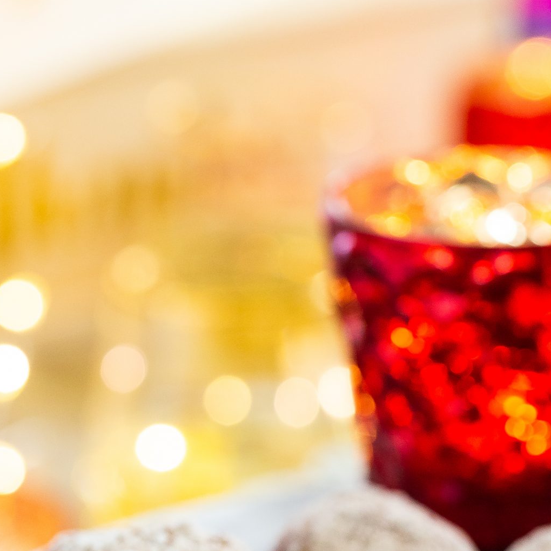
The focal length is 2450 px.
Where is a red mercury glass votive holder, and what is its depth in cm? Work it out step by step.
Location: (497, 328)
Endpoints: (486, 148), (508, 544)
Apparent size = sqrt((508 - 486)^2 + (544 - 148)^2) = 397 px
Real size: about 8.1 cm
Depth = focal length * real size / apparent size = 2450 * 8.1 / 397 = 50.0 cm
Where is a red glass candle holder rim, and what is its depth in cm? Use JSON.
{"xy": [355, 223], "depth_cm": 49.8}
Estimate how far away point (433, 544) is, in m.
0.46
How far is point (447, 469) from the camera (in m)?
0.51
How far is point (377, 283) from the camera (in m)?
0.50
